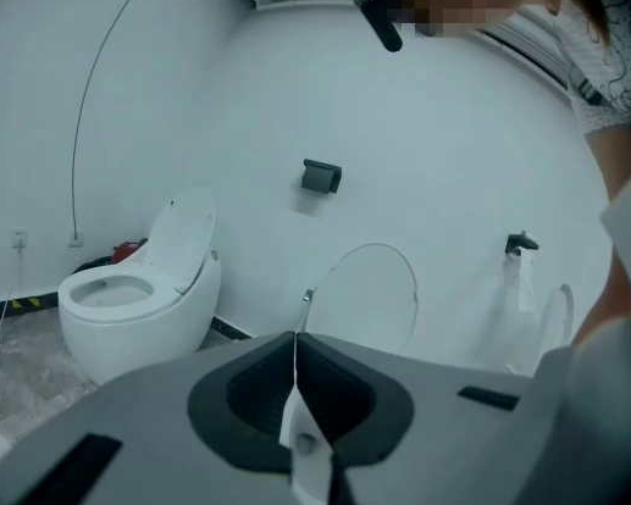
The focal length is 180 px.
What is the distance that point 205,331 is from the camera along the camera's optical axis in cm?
72.1

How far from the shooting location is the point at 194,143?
97.4 centimetres

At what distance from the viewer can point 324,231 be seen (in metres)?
0.898

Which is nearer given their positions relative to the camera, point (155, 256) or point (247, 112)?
point (155, 256)

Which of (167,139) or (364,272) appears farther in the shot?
(167,139)

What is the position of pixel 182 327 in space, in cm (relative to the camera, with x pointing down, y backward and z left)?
(28.0, -54.1, 47.3)

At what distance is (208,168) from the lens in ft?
3.184

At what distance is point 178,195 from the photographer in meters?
0.678

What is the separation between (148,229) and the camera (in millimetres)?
963

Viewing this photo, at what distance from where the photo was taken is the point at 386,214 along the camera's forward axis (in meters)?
0.849

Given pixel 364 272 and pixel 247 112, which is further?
pixel 247 112

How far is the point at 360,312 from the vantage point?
59.8 cm

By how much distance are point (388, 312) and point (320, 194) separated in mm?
609

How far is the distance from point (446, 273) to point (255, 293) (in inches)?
38.85

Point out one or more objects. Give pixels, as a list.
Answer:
- loose seat ring [364,301]

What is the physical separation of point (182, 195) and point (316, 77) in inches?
39.53

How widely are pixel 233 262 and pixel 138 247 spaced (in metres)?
0.557

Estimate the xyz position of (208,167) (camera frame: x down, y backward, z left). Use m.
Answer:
(-0.536, -0.970, 0.663)
